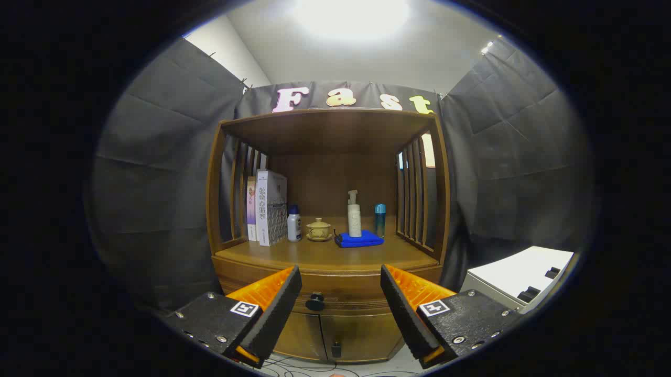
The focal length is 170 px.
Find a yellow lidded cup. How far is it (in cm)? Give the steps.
Position in the image: (318, 229)
Edge pixels: (306, 229), (333, 229)
Size in the image = 333 − 306 = 27 px
Real size ≈ 8.8 cm
Depth = focal length × real size / size in the image = 170 × 8.8 / 27 = 55.4 cm
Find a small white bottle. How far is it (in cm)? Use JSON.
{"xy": [294, 224], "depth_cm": 52.1}
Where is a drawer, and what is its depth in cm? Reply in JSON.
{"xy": [341, 294], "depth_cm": 29.3}
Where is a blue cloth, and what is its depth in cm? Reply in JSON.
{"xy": [359, 239], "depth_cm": 48.5}
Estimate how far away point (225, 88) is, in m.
0.886
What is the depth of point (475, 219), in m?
0.808
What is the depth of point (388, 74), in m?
1.436
